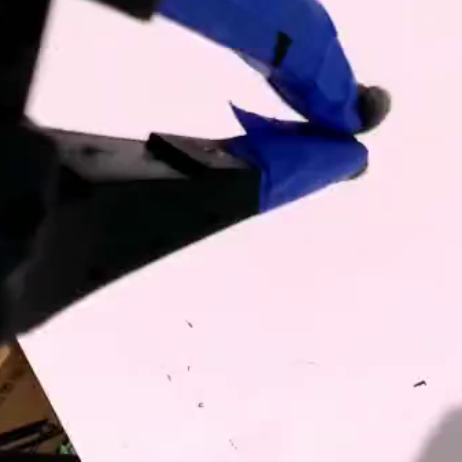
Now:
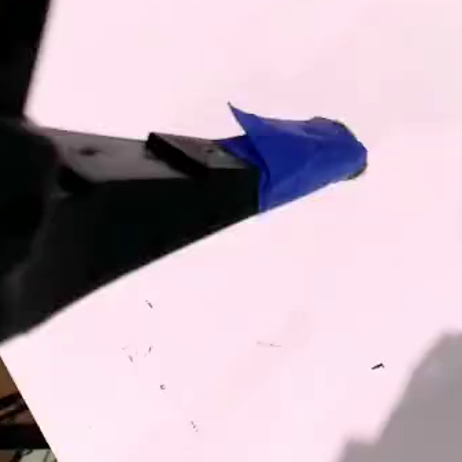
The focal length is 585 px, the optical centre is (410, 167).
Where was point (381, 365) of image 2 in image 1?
[423, 383]
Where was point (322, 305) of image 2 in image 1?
[362, 318]
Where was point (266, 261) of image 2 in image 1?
[305, 275]
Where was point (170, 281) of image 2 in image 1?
[208, 296]
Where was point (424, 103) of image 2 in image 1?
out of view
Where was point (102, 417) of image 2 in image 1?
[134, 433]
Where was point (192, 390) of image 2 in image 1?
[228, 404]
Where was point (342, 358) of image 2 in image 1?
[381, 371]
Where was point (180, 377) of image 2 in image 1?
[216, 392]
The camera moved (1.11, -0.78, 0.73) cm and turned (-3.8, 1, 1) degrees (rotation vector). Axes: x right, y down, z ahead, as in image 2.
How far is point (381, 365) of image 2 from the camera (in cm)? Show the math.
Same point in image 1: (423, 383)
Lens distortion: too large to triangulate
Depth ≈ 19.8 cm
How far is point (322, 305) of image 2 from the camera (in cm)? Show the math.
Same point in image 1: (362, 318)
Lens distortion: too large to triangulate
Depth ≈ 21.5 cm
